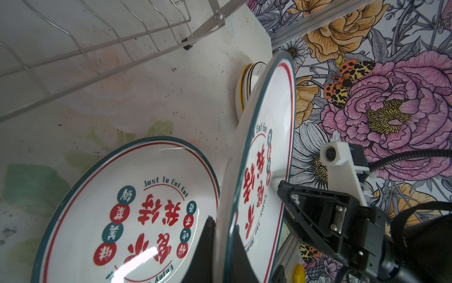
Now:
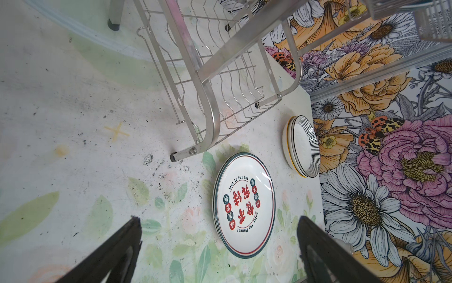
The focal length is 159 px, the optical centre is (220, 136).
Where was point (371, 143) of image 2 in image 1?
[338, 94]
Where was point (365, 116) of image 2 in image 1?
[332, 62]
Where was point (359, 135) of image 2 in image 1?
[325, 86]
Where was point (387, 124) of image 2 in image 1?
[356, 70]
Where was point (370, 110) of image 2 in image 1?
[339, 52]
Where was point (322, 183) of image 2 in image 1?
hidden
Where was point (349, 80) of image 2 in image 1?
[317, 13]
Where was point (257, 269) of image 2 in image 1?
out of view
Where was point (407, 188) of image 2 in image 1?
[371, 143]
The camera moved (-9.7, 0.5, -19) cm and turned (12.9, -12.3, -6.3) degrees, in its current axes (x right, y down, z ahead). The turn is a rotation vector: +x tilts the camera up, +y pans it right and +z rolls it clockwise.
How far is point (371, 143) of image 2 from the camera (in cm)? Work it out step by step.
Same point in image 1: (338, 94)
Lens distortion: small
Without the rotation = (338, 94) rotated by (-12.9, 12.3, 6.3) degrees = (400, 143)
Shift in x = 400 - 371 = 29 px
Pixels from centre = 400 - 220 = 180 px
Depth = (focal length * move right - pixels from centre * move ahead) / shift = (159 * (-9.7) - 180 * (-19)) / 29 = (-1542.3 - (-3420)) / 29 = 1877.7 / 29 = 64.7 cm
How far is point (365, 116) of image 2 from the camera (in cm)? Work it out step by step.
Same point in image 1: (332, 62)
Lens distortion: small, but non-square pixels can throw off triangulation
Depth by eye ~ 69.3 cm
